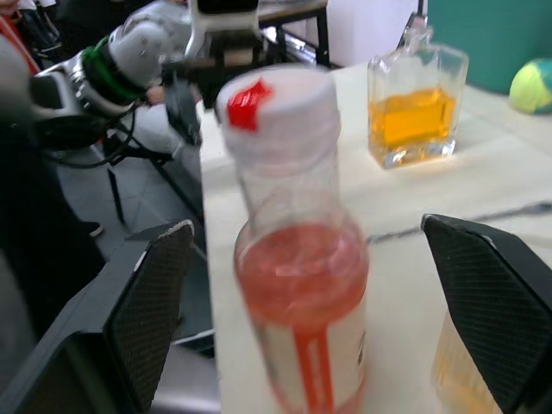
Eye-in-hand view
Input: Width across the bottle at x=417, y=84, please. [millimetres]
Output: roughly 100 millimetres
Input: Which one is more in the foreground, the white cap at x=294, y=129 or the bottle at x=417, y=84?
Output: The closer one is the white cap.
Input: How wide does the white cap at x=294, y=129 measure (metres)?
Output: About 0.034 metres across.
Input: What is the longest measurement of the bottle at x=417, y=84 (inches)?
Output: 5.6 inches.
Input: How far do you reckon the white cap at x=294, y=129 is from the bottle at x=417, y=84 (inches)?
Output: It's about 12.8 inches.
